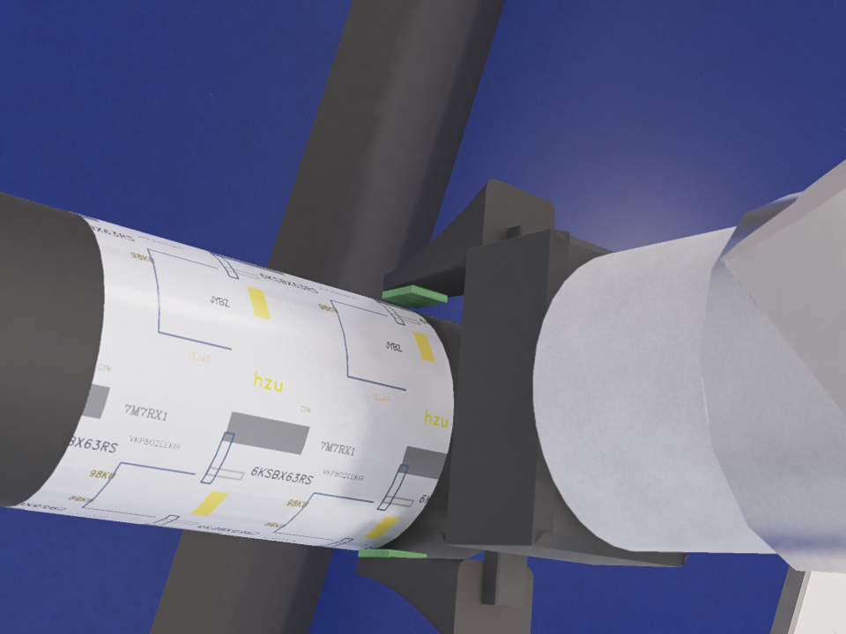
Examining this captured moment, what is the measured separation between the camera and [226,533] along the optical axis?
1.119 feet

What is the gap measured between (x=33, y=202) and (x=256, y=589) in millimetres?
315

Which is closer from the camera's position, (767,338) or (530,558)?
(767,338)

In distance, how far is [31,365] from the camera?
0.275m

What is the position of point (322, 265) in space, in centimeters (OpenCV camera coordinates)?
(-3.6, -1.9, 44.9)

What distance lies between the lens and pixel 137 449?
0.296 meters

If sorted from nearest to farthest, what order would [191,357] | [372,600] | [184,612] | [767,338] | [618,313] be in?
1. [767,338]
2. [618,313]
3. [191,357]
4. [184,612]
5. [372,600]

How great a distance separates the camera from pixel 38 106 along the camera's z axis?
1518 mm

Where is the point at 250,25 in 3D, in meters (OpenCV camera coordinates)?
(-0.213, -0.359, 1.526)

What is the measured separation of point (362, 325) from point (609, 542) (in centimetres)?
9.6

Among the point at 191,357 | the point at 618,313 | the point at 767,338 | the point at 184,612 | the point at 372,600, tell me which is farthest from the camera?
the point at 372,600

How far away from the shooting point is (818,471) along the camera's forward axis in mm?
226

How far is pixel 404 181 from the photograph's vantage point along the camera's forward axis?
724mm

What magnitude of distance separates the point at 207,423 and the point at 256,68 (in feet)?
4.173

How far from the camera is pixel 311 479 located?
0.328 meters

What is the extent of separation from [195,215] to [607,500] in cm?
128.7

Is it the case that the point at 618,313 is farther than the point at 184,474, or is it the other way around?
the point at 184,474

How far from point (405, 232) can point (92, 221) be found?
1.977 ft

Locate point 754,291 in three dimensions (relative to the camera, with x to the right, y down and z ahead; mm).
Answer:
(58, -4, 215)

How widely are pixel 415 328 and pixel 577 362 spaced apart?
0.098m

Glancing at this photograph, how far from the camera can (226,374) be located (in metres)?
0.306

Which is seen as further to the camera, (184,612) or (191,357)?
(184,612)

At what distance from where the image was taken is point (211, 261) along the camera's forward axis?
0.324 meters
